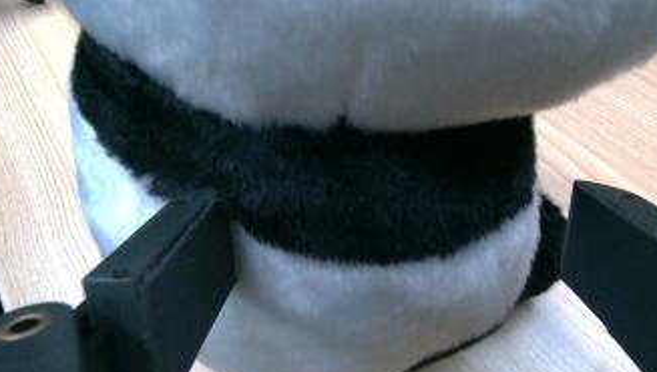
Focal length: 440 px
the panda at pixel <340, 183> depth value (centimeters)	9.1
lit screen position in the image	no lit screen in this image
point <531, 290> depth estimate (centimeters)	15.6
